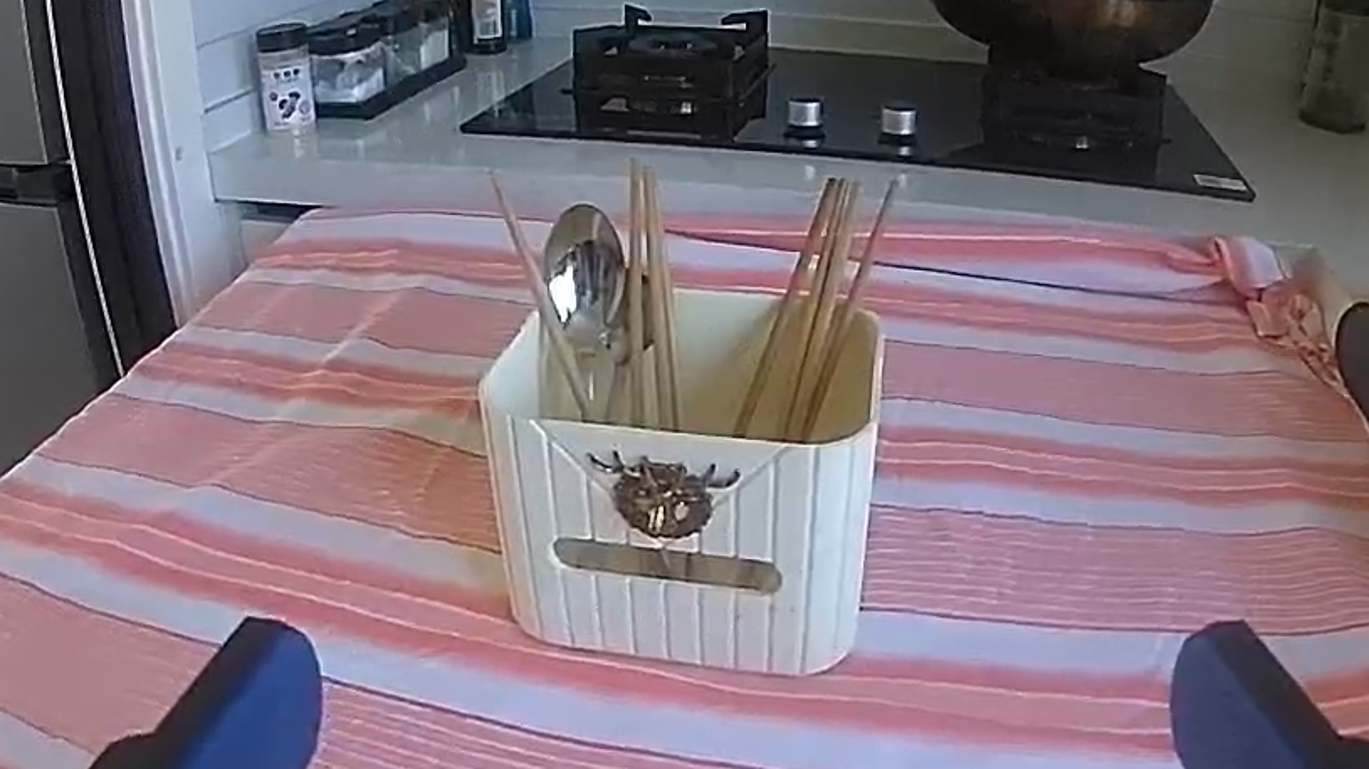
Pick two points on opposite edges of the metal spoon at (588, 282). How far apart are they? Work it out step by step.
Real span ~ 8.3 cm
Edge pixels: (569, 207), (614, 378)
Apparent span = sqrt((614 - 569)**2 + (378 - 207)**2) = 177 px
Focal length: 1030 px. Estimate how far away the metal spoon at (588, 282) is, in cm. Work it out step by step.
Depth = focal length * real span / apparent span = 1030 * 8.3 / 177 = 48.3 cm
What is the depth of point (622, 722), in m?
0.409
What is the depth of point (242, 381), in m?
0.646
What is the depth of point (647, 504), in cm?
40.1
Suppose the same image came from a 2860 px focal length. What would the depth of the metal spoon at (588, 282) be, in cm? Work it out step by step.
Depth = focal length * real span / apparent span = 2860 * 8.3 / 177 = 134.1 cm
